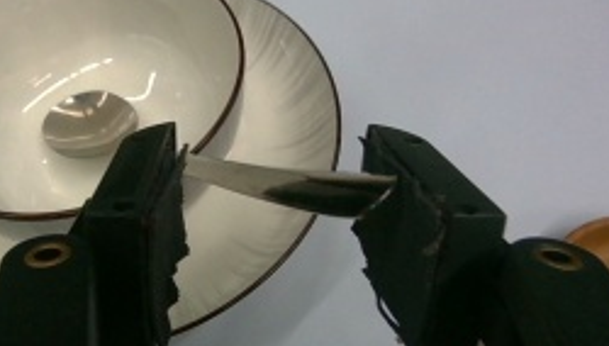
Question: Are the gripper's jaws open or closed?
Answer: The gripper's jaws are open, with a wide gap between them.

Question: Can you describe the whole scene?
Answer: Two black gripper jaws reach in from the bottom of the view, on either side of a shiny metal utensil handle. Behind them, a cream bowl with a dark rim sits on a matching plate, with a rounded metal spoon end inside the bowl. The surface is a plain pale grey, and part of an orange-brown object shows at the right edge.

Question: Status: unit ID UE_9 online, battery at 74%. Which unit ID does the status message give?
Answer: UE_9

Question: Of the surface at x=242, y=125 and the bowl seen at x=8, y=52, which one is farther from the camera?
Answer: The surface at x=242, y=125

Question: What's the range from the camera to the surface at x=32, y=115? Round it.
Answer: Approx. 0.20 m

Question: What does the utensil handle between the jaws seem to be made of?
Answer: Shiny metal, probably stainless steel

